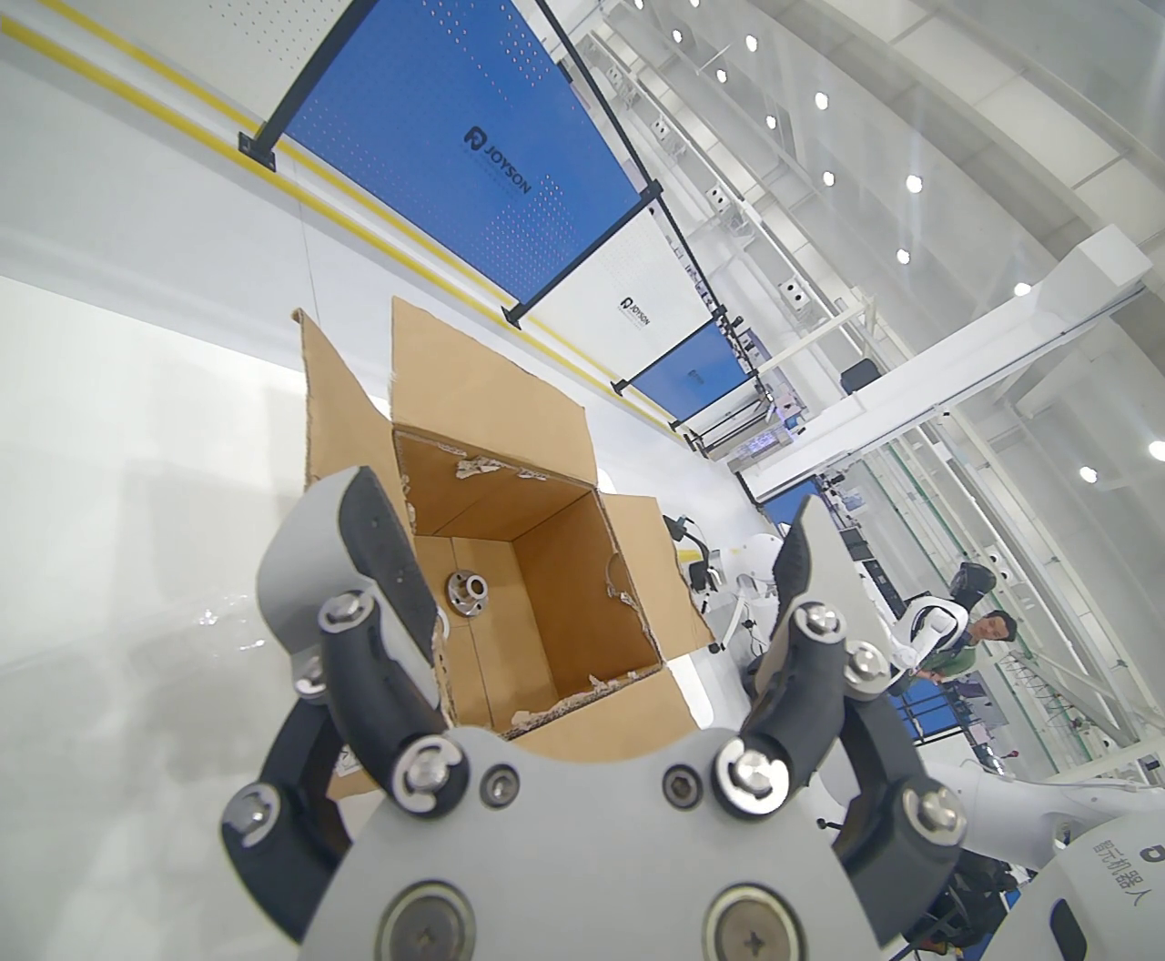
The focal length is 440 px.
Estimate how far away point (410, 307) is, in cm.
38.3
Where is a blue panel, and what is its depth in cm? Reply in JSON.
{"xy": [456, 156], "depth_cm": 186.0}
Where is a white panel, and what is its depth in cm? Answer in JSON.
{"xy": [626, 299], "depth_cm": 297.0}
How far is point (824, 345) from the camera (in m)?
5.94
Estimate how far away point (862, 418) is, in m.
5.04
